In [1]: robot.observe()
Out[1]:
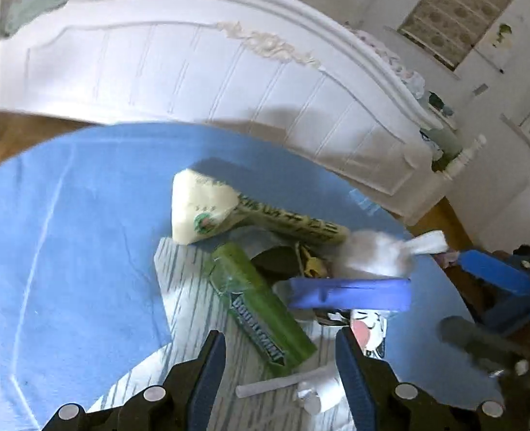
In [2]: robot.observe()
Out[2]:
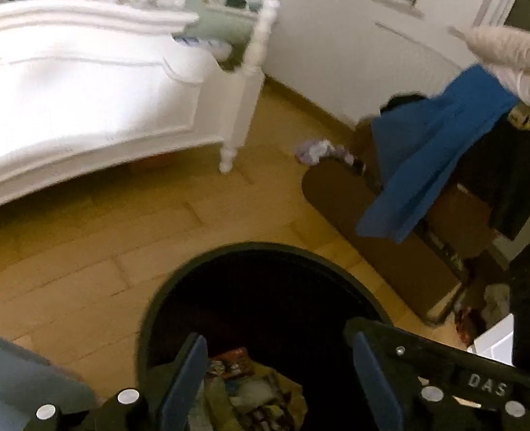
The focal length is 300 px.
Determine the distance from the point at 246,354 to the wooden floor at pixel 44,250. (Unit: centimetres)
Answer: 70.4 centimeters
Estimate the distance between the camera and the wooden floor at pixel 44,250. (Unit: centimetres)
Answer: 72.6 centimeters
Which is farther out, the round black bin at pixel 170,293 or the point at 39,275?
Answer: The point at 39,275
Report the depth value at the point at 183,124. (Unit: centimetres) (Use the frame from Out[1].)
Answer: 27.0 centimeters
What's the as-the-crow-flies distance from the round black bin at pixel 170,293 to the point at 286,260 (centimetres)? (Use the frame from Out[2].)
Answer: 14.8 centimeters
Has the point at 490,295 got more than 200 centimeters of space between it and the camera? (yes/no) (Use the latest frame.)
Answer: No
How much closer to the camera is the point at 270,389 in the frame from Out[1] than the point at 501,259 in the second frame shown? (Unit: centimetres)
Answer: 97.1 centimeters
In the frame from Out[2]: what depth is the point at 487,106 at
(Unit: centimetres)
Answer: 54.5 centimeters
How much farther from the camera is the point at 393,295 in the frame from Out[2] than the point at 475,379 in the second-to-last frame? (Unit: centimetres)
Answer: 74.3 centimeters
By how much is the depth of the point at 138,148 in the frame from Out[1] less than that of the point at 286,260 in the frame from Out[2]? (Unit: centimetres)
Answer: 14.1 centimeters
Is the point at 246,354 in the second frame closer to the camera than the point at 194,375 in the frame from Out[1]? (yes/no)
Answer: No
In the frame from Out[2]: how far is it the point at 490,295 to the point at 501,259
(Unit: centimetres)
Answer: 26.6 centimeters
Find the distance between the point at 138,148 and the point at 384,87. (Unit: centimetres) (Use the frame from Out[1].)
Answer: 87.7 centimeters
